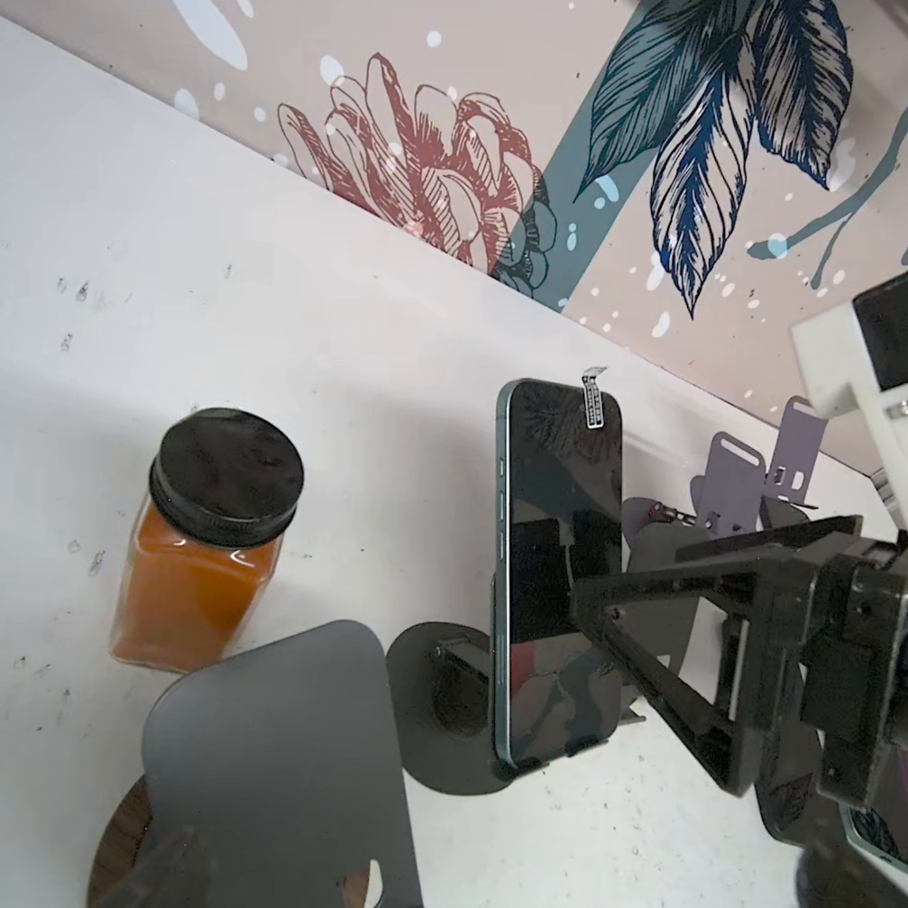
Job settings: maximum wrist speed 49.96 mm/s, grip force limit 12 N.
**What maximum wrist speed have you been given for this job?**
49.96 mm/s

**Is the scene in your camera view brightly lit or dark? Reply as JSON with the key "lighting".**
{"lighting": "bright"}

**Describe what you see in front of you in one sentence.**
A phone rests on a dark stand on a white table, with a black-lidded jar of orange contents, other stands and black mechanical parts around it, and a wall with printed flowers and leaves behind.

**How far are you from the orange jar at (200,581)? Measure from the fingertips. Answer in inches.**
5.6 in

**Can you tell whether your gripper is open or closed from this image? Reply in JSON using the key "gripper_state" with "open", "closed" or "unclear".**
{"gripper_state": "unclear"}

